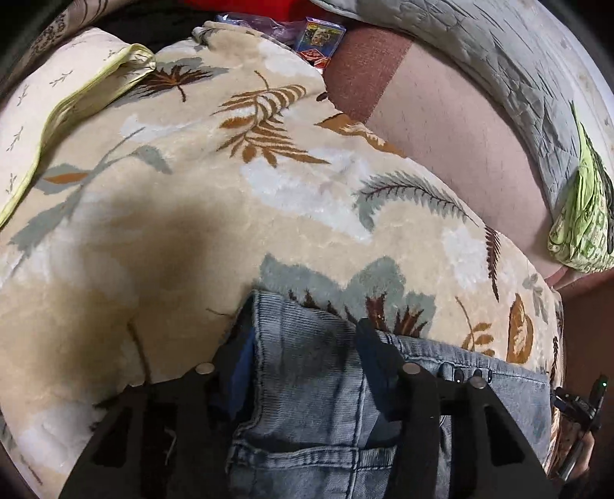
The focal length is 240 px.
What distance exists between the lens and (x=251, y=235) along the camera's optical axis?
0.14 metres

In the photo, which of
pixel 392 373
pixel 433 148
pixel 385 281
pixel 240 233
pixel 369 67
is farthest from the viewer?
pixel 433 148

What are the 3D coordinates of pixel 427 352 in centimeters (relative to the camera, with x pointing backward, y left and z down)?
(-13.8, -8.3, 6.0)

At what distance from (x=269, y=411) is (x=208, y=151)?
0.16 metres

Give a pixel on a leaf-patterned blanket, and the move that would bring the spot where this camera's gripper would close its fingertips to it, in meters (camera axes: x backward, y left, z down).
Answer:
(238,215), offset (-0.007, 0.041, -0.064)

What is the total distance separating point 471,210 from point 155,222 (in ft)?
1.35

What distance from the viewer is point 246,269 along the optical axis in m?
0.13

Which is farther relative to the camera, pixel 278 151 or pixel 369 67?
pixel 369 67

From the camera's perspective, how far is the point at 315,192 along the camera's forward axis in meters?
0.17

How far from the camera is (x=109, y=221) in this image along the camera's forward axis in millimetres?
76

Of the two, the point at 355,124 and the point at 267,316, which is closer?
the point at 267,316

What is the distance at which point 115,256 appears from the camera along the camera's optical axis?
7.8cm

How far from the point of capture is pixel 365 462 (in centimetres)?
8.5

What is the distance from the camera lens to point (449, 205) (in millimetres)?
260

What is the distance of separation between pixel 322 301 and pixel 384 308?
0.153 ft

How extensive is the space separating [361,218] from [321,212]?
0.04m

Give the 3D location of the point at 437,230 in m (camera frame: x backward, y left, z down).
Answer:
(-0.218, -0.137, -0.035)

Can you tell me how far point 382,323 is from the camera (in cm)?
14.5
